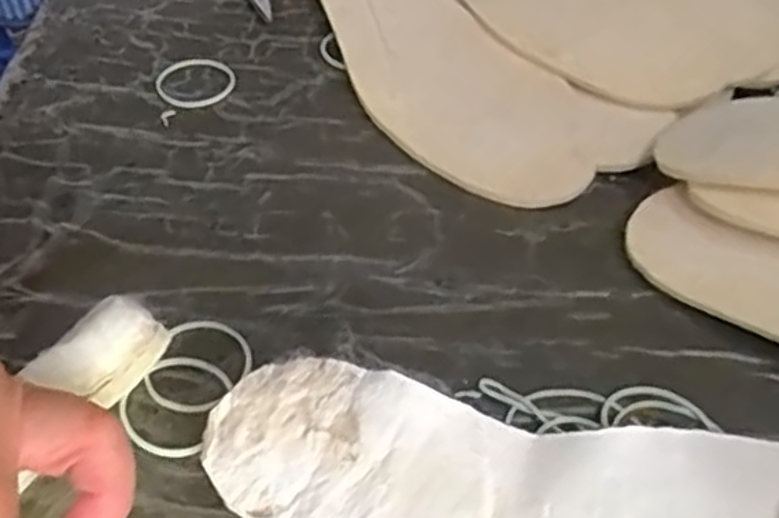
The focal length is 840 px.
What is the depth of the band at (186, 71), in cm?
45.4
